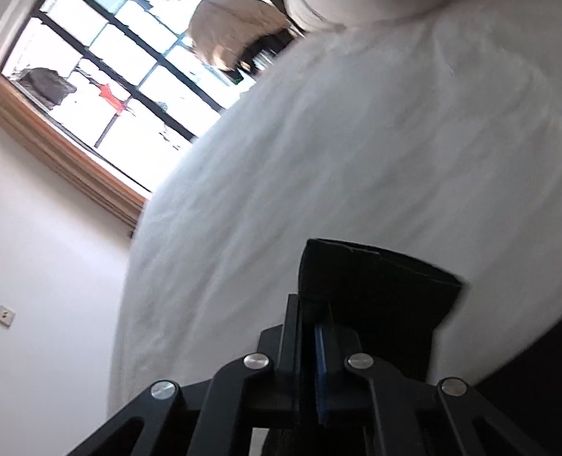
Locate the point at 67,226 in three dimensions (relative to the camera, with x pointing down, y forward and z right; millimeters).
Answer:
(-2, 1731, -1487)

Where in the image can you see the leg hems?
[379, 281]

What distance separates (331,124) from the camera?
55.7 centimetres

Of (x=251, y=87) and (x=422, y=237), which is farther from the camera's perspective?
(x=251, y=87)

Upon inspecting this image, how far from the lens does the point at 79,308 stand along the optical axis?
1.458 metres

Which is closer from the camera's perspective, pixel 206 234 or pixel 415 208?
pixel 415 208

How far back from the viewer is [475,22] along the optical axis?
40.3 cm

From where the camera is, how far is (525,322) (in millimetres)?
177

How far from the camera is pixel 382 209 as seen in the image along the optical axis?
0.354 metres

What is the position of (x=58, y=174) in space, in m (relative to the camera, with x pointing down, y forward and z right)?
(-0.397, 1.881, -1.748)

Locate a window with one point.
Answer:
[125,43]

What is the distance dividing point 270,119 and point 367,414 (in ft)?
2.727

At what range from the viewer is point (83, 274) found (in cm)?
164.0

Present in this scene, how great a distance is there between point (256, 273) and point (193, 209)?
447 mm

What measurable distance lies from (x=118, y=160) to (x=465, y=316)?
9.381 feet

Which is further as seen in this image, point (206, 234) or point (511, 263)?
point (206, 234)

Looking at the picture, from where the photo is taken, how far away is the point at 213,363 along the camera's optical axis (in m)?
0.415

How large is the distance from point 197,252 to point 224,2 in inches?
71.79

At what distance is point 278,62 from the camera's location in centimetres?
122.4
